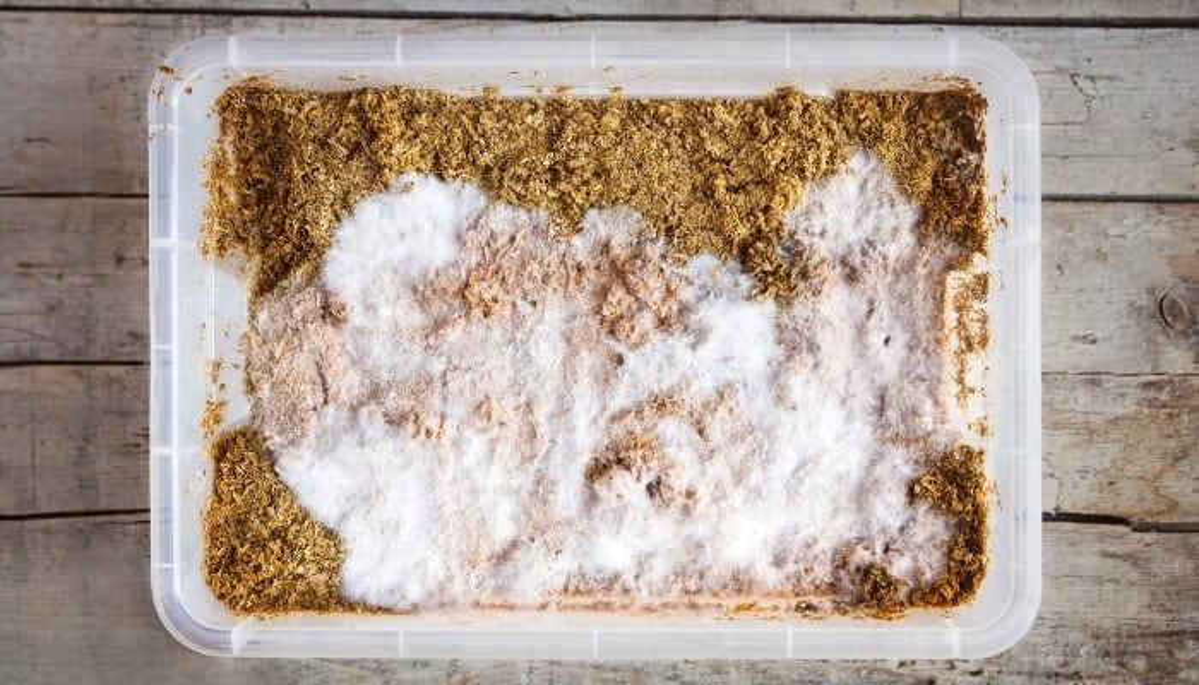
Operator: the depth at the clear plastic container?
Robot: 20.8 inches
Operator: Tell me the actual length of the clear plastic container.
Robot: 14.8 inches
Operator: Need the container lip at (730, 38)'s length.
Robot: 14.9 inches
